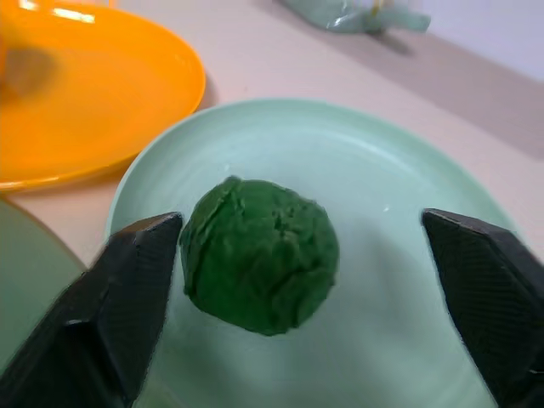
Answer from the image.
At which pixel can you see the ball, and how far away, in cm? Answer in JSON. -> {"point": [259, 253], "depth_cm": 9.2}
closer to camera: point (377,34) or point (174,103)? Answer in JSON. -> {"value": "point (174,103)"}
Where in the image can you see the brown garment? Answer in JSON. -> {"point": null}
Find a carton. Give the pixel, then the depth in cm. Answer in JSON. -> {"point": null, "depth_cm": null}
